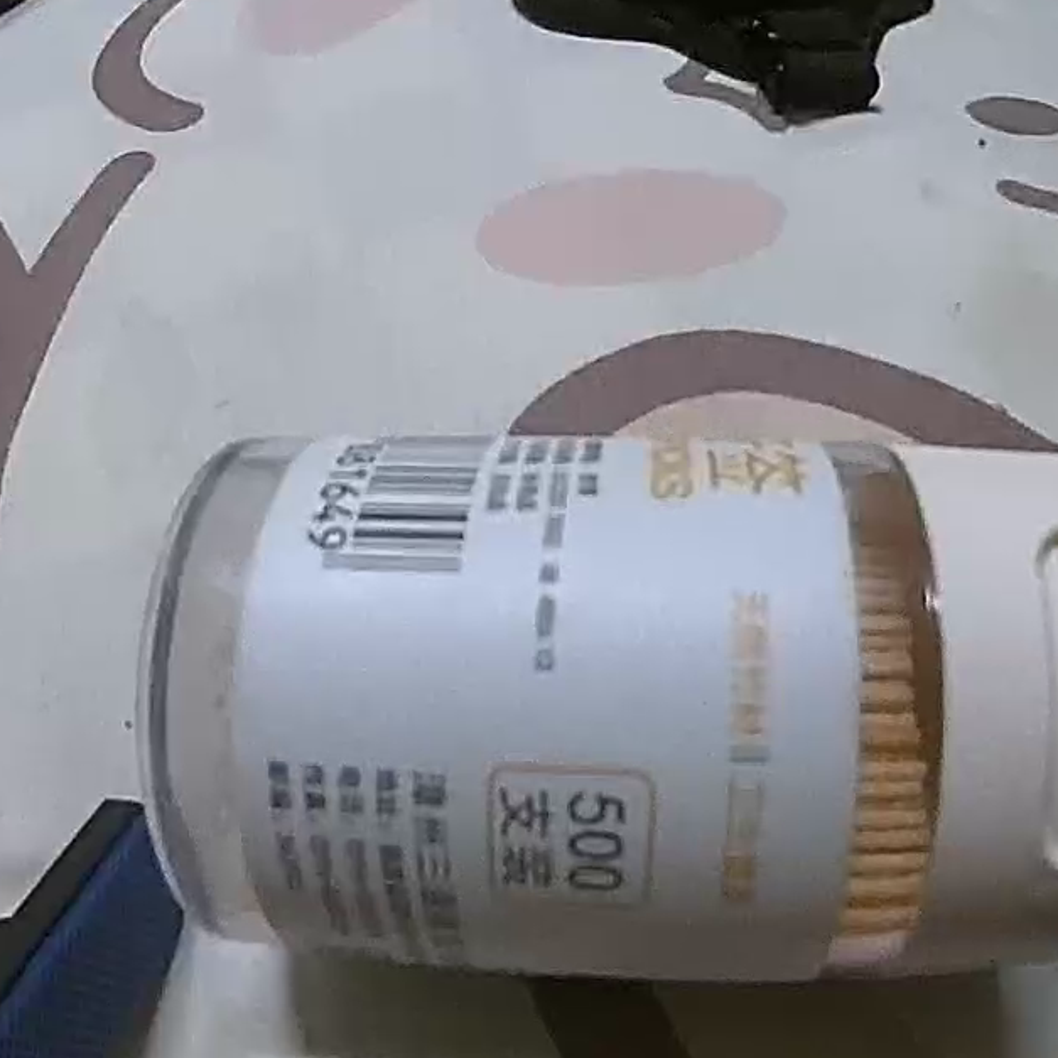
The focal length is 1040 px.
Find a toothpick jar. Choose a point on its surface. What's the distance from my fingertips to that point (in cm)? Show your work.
Where the fingertips would meet: at (606, 789), depth ≈ 13.1 cm
Toothpick jar: at (655, 712), depth ≈ 7.2 cm
Forward = object depth − fingertip depth = 7.2 − 13.1 = -5.9 cm
Right of the fingertips ≈ 0.4 cm
Down from the fingertips ≈ -2.1 cm
Distance = √(forward² + right² + down²) = √((-5.9)² + 0.4² + (-2.1)²) = 6.3 cm
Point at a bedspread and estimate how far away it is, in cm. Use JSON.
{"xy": [318, 240], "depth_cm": 16.1}
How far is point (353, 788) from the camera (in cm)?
7.2
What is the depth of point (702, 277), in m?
0.15
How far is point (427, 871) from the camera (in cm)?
7.3
